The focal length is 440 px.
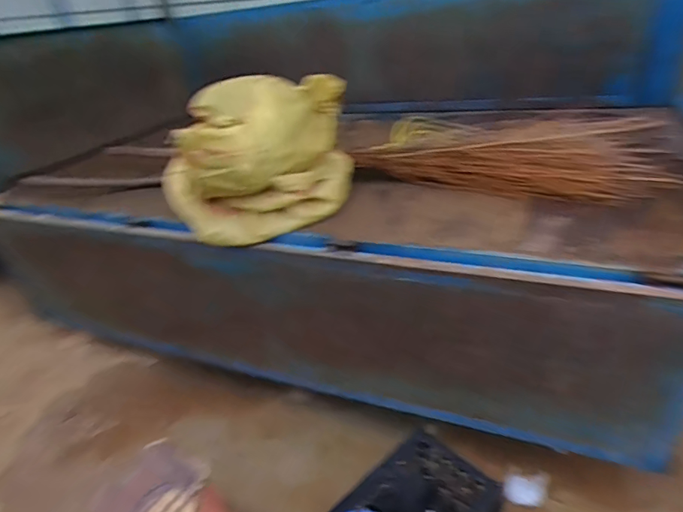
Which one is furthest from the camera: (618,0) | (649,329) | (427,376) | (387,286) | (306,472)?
(618,0)

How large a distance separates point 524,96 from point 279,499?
2.185m

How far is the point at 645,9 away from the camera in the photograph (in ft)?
6.699

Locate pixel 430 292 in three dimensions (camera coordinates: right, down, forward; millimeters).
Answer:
(245, 100, 1215)

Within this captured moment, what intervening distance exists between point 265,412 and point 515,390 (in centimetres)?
94.2

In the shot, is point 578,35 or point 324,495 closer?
point 324,495

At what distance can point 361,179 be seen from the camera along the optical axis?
1506 mm

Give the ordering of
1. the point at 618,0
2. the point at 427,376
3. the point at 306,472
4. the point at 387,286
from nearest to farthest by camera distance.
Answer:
the point at 387,286 → the point at 427,376 → the point at 306,472 → the point at 618,0

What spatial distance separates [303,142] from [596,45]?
5.371 feet

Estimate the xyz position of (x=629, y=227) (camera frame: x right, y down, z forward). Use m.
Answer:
(0.807, -0.079, 1.240)

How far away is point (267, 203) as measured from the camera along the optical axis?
128.7cm

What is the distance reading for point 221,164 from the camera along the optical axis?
120.2cm

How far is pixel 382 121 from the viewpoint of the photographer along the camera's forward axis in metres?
2.227

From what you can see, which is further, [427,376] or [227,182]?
[427,376]

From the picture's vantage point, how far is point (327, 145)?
4.960 ft

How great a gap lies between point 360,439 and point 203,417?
0.632 m

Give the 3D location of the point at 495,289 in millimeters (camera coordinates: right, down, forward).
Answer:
(386, 84, 1109)

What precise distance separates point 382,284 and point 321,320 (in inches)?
12.57

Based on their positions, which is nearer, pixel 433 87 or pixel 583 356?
pixel 583 356

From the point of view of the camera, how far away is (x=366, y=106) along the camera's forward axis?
2.229 meters

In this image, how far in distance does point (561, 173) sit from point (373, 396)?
3.275ft

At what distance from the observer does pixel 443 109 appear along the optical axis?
2.281 m

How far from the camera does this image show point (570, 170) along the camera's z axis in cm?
138.6
